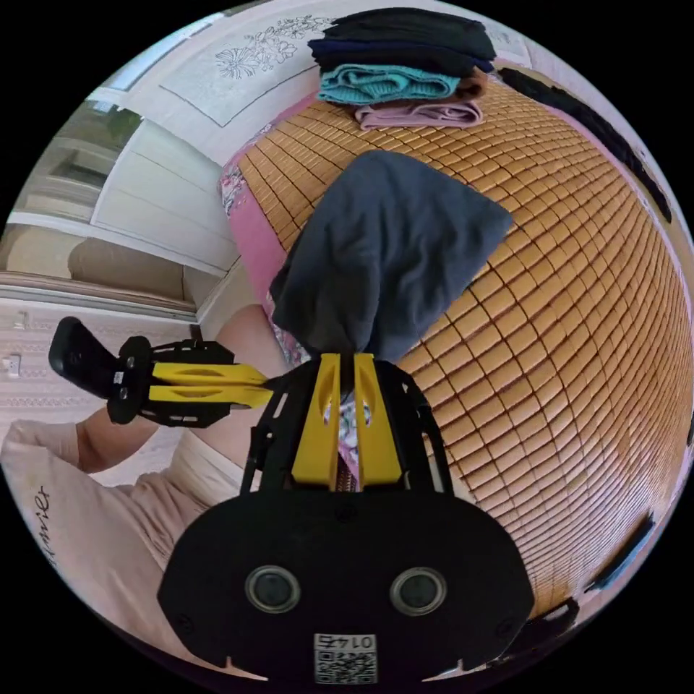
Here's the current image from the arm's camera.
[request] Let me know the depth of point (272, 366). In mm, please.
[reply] 303 mm.
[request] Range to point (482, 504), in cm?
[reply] 17 cm.
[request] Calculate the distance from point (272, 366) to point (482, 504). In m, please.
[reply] 0.35 m.
